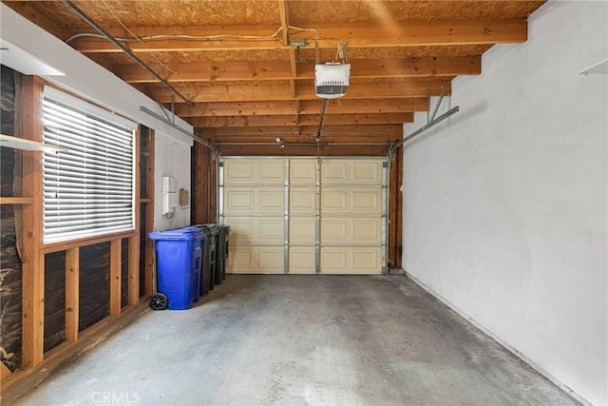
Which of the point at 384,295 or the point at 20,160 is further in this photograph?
the point at 384,295

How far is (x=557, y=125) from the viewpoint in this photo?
6.88 ft

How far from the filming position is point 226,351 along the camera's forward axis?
2.54m

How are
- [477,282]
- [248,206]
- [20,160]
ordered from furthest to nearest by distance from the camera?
[248,206] → [477,282] → [20,160]

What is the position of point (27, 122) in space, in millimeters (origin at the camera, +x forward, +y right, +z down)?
(2068, -2024, -590)

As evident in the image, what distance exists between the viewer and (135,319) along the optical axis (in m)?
3.23

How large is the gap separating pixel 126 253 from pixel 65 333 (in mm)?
1000

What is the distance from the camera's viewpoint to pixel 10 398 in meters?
1.88

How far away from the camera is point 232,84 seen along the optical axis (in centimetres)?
374

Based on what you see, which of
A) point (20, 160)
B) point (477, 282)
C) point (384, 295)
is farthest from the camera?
point (384, 295)

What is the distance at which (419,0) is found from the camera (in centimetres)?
214

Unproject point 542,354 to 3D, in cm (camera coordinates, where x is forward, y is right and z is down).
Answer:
(220, 186, 118)

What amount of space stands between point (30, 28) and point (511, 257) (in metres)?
4.20

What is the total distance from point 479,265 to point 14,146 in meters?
4.16

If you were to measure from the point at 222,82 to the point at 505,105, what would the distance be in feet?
10.5

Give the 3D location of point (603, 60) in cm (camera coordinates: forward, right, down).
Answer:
(154, 164, -78)

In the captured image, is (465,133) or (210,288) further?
(210,288)

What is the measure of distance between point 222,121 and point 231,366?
152 inches

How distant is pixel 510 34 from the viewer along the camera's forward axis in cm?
237

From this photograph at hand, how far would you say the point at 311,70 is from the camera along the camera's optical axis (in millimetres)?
3092

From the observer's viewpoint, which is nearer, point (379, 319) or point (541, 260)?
point (541, 260)

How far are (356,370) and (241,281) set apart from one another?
10.1 ft

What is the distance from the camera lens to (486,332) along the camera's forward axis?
2.88 meters
